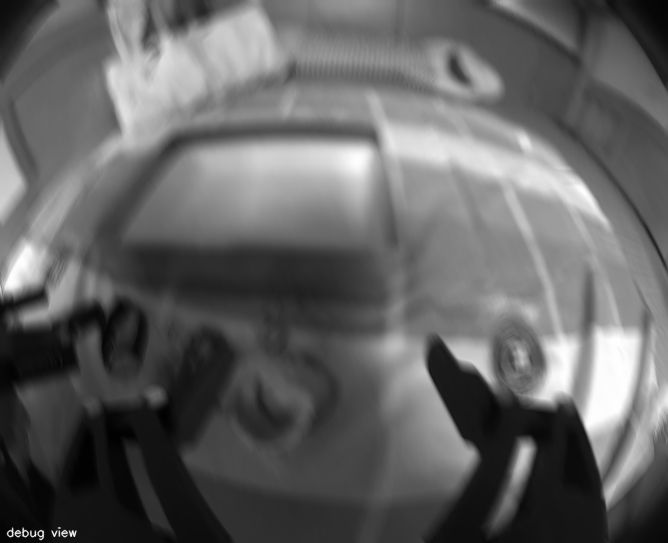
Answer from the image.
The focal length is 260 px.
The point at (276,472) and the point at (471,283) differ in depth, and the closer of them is the point at (276,472).
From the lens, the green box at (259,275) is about 18.6 centimeters away.
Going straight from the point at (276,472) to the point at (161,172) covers 35.1 centimeters.
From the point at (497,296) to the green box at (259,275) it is 22.9 centimeters.
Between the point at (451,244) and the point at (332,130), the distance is 19.4 centimeters.
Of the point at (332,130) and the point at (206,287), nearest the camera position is the point at (206,287).
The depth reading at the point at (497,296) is 22.3 centimeters.
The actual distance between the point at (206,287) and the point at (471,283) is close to 25.2 centimeters.
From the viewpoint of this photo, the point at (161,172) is 26.6 centimeters away.
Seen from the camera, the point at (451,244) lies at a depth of 25.8 centimeters.
